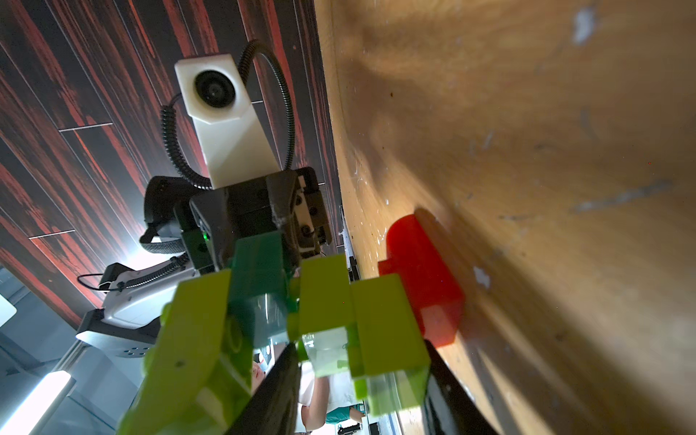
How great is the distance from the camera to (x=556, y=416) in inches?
1.98

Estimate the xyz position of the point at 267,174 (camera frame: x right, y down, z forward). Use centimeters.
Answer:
(-5.6, -2.5, 16.1)

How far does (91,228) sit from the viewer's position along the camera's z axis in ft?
2.305

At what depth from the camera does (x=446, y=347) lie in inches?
4.04

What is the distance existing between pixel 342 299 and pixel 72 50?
80.5cm

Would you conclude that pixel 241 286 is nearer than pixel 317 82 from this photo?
Yes

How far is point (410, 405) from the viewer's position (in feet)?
0.262

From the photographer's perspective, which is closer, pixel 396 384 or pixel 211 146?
pixel 396 384

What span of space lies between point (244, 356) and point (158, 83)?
28.26 inches

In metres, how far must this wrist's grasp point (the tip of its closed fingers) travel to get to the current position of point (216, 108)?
0.148

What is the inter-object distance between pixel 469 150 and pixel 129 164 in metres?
0.852

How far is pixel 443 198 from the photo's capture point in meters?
0.082

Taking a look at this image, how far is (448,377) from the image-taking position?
0.074 metres

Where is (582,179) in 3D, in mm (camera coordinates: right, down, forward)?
(35, -5, 37)

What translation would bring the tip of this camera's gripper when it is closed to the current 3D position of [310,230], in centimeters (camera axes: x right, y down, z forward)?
(-3.0, -4.1, 7.6)

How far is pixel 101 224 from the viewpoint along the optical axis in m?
0.701

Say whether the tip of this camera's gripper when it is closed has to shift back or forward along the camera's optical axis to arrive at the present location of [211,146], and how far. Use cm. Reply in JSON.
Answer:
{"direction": "forward", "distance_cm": 5.9}

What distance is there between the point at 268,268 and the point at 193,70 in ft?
0.390

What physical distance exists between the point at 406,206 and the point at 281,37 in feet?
2.019

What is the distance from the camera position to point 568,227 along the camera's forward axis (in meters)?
0.041

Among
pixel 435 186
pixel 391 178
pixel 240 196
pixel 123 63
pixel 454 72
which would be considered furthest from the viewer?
pixel 123 63

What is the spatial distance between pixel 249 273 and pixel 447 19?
96 mm

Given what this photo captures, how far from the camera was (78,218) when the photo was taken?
68.1cm

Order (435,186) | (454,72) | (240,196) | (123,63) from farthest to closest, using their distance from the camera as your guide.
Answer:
(123,63)
(240,196)
(435,186)
(454,72)

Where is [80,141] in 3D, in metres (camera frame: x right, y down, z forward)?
(-0.664, -0.168, 0.592)

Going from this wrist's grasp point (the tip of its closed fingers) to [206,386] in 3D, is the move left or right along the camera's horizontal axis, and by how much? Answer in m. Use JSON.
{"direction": "left", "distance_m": 0.039}

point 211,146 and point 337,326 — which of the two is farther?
point 211,146
